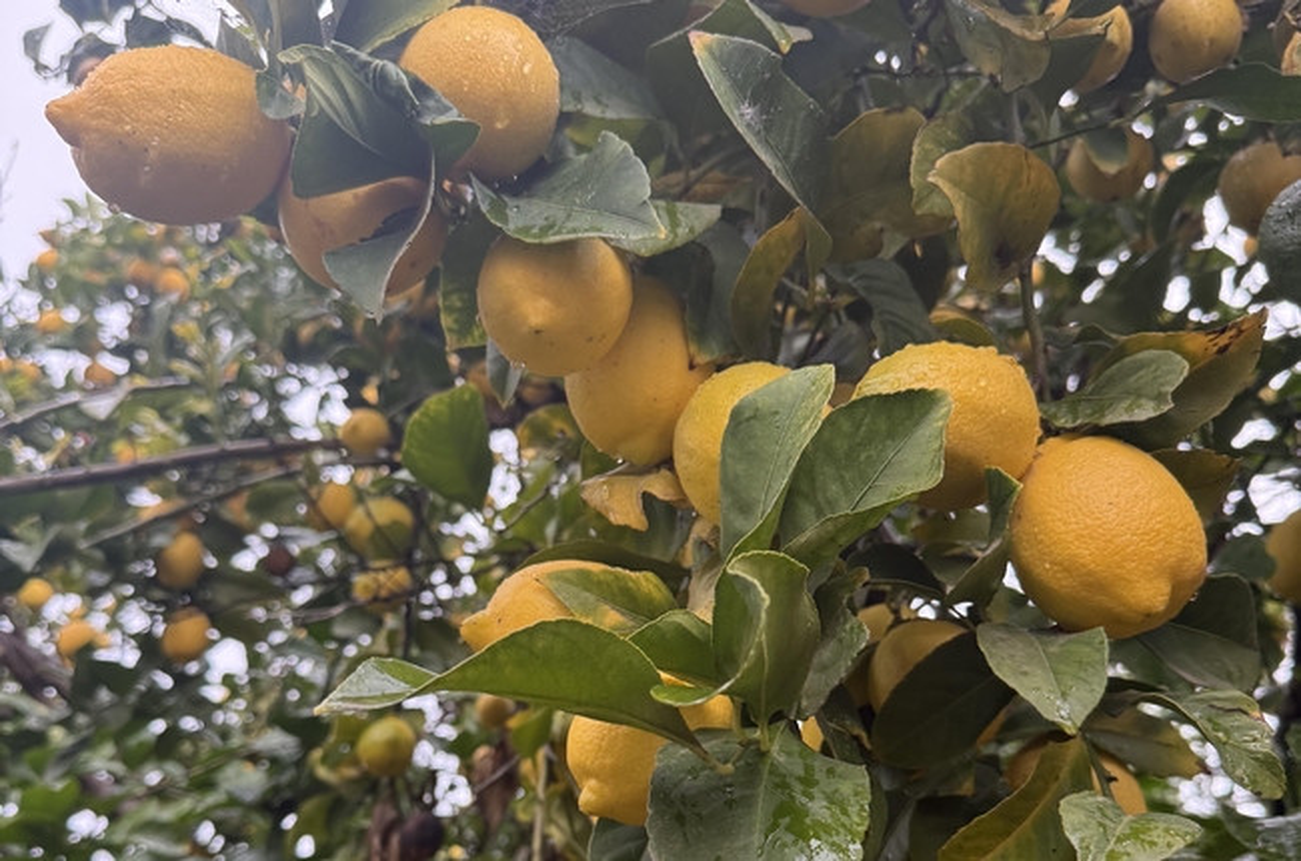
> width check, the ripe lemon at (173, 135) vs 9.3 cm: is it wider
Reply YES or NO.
NO
